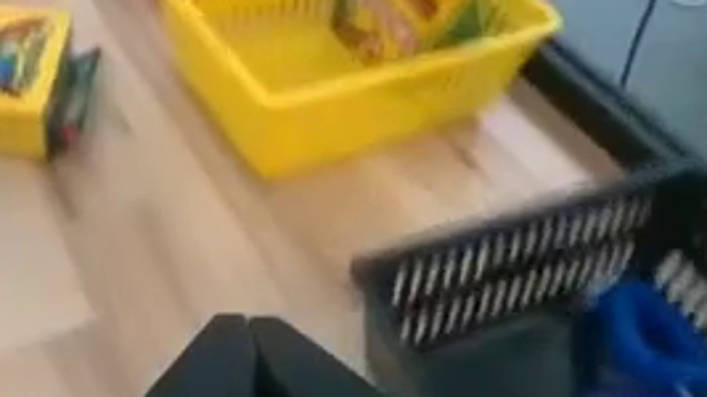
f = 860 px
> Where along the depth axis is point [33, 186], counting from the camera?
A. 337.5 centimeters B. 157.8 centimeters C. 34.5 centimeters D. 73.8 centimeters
C. 34.5 centimeters
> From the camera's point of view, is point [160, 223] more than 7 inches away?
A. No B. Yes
B. Yes
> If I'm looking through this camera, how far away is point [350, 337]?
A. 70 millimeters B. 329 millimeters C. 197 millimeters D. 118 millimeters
B. 329 millimeters
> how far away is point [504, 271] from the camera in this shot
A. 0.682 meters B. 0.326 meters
B. 0.326 meters
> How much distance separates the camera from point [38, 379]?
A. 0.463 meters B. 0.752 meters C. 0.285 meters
C. 0.285 meters
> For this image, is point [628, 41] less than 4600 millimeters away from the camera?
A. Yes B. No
A. Yes
